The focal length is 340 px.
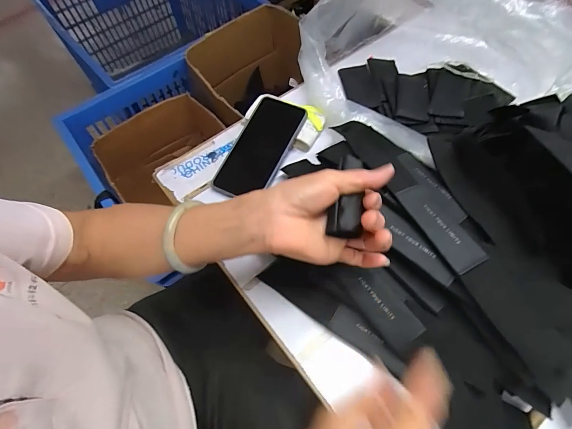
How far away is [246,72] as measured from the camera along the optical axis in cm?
120.8

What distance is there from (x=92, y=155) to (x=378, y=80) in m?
0.771

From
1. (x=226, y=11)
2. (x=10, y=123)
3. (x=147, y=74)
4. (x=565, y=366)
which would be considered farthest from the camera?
(x=10, y=123)

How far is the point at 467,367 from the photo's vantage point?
12.83 inches

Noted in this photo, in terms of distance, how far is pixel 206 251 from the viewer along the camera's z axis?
0.302 metres

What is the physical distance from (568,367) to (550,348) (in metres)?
0.021

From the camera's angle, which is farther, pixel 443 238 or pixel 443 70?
pixel 443 70

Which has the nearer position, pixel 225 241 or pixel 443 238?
pixel 225 241

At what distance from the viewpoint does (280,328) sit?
388mm

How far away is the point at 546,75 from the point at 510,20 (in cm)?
8.8

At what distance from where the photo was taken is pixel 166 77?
105.7 cm

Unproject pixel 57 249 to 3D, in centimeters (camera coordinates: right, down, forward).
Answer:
(-19.5, 3.0, 28.6)

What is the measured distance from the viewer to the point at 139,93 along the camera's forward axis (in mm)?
1038

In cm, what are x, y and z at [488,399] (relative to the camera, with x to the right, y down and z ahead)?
(19.1, 17.4, 31.7)

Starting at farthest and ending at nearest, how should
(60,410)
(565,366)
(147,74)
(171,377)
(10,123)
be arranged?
(10,123)
(147,74)
(171,377)
(565,366)
(60,410)

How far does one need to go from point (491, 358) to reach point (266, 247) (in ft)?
0.801

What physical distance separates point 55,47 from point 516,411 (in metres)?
2.487

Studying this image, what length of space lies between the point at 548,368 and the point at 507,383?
0.121ft

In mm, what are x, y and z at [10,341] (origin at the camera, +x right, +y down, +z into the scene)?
(-180, 83, 219)

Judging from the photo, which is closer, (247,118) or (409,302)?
(409,302)

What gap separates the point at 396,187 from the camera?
1.218 feet

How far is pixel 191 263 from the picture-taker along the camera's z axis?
0.314 meters

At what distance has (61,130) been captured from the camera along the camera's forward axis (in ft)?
2.978
